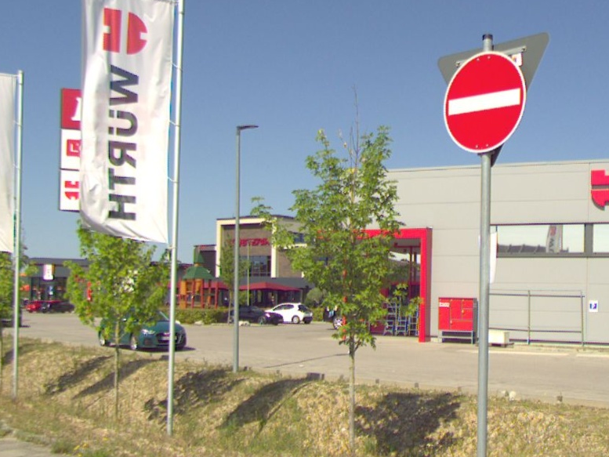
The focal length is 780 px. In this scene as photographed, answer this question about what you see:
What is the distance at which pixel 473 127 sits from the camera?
4.85 metres

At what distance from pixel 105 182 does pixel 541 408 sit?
800 centimetres

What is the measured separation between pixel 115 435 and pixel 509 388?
28.4 ft

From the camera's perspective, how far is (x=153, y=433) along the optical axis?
55.9ft

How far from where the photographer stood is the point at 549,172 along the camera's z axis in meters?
28.4

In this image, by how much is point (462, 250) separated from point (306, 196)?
19.1 meters

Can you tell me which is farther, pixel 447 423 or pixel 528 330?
pixel 528 330

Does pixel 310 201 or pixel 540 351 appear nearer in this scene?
pixel 310 201

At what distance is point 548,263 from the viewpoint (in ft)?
92.4

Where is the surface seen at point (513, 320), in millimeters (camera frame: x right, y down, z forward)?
(7926, 3306, 28602)

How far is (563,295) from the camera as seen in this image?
27.8 m

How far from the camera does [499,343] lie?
91.1 ft

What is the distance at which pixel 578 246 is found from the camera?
91.2ft

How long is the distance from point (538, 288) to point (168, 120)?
18.7 metres

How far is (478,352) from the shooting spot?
2467 cm

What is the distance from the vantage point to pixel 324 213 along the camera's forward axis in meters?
10.3

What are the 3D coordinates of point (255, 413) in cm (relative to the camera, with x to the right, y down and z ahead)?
(-100, 369, 1608)

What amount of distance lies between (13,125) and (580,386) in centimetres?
1409

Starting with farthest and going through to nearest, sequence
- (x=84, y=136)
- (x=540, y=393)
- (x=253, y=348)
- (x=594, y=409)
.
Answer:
(x=253, y=348) → (x=540, y=393) → (x=84, y=136) → (x=594, y=409)

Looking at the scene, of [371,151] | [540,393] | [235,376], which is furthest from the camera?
[235,376]

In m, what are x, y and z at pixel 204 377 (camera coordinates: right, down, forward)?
(-2.41, 3.51, 19.16)

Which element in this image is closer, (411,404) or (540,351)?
(411,404)

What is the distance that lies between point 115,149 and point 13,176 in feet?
21.3
